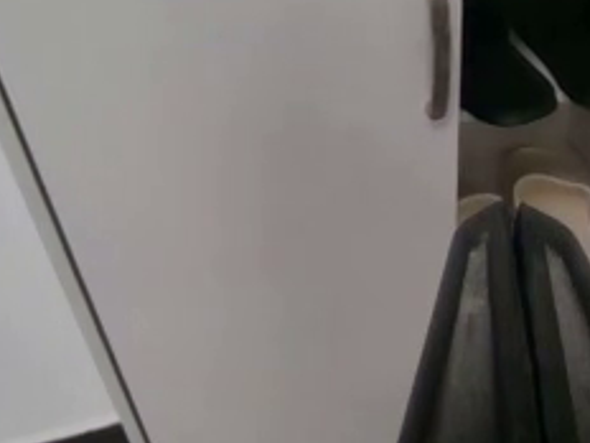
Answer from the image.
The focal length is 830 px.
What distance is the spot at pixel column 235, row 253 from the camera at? 599 mm
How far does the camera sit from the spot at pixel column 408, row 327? 693 mm
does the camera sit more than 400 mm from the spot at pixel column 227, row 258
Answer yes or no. Yes
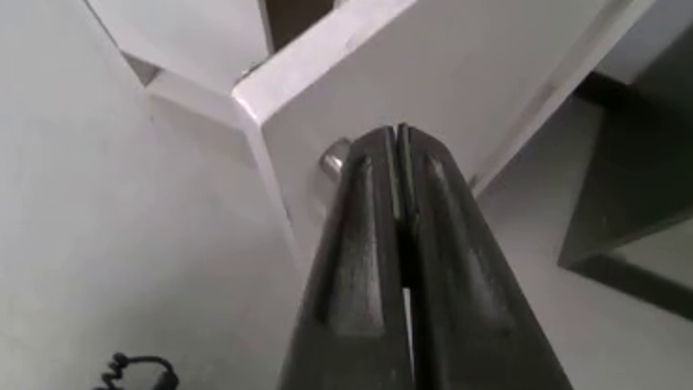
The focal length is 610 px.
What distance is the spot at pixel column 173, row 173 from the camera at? 1050 mm
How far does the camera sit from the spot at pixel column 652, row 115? 814 mm
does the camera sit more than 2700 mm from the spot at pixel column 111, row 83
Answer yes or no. No
